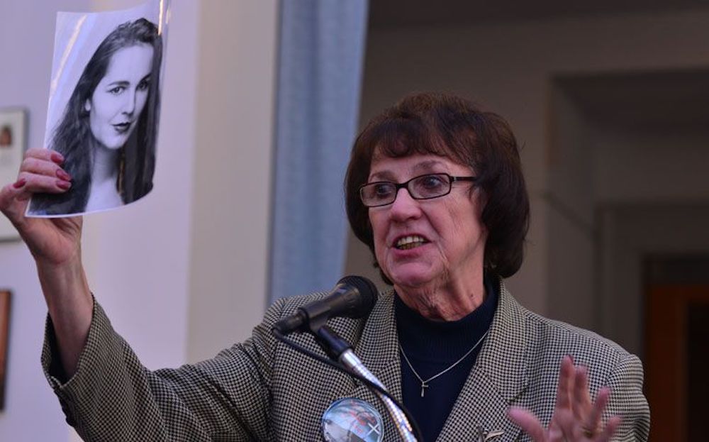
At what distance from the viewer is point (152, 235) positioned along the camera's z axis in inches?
292

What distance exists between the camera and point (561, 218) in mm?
13292

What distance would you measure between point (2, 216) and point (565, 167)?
610cm

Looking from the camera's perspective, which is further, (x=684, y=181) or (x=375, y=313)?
(x=684, y=181)

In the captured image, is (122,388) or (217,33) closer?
(122,388)

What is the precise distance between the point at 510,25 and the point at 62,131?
899 cm

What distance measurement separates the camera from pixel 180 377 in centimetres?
452

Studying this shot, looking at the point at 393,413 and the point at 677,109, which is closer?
the point at 393,413

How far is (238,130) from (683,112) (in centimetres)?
625

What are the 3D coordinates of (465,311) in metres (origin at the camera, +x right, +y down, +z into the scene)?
(0.21, 0.17, 4.81)

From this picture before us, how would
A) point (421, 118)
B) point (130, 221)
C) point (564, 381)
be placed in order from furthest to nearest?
point (130, 221) → point (421, 118) → point (564, 381)

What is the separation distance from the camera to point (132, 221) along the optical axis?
24.3 ft

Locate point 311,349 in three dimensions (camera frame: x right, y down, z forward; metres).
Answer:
(-0.08, 0.24, 4.70)

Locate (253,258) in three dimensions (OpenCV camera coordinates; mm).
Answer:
(-316, 118, 8009)

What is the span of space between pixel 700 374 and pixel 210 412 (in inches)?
448

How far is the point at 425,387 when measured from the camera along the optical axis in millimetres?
4638

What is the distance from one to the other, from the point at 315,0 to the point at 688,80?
466 centimetres

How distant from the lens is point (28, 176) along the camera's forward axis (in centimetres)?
374

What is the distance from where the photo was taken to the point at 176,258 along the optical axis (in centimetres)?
740

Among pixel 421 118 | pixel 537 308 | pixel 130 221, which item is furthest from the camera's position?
pixel 537 308

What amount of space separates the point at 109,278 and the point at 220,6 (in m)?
0.96

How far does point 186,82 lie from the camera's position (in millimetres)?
7500

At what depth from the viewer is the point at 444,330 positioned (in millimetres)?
4770
